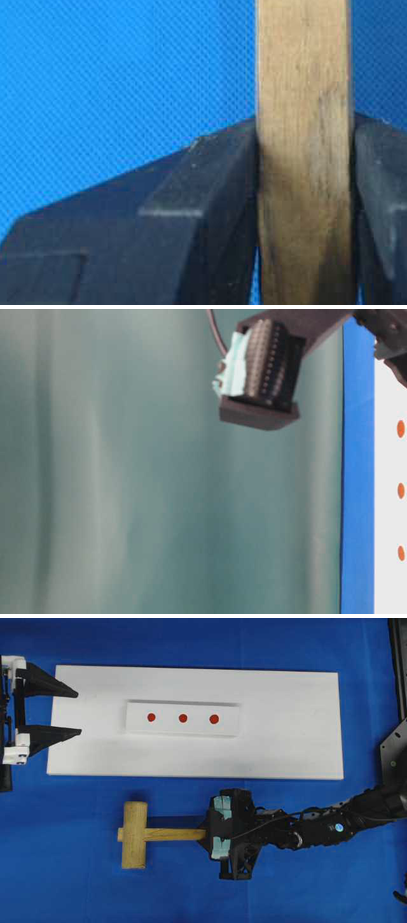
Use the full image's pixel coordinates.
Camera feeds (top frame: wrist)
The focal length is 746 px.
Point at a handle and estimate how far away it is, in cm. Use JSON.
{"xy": [302, 13], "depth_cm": 13.1}
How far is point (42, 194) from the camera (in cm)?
17.2
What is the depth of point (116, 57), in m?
0.18
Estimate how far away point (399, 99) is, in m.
0.17
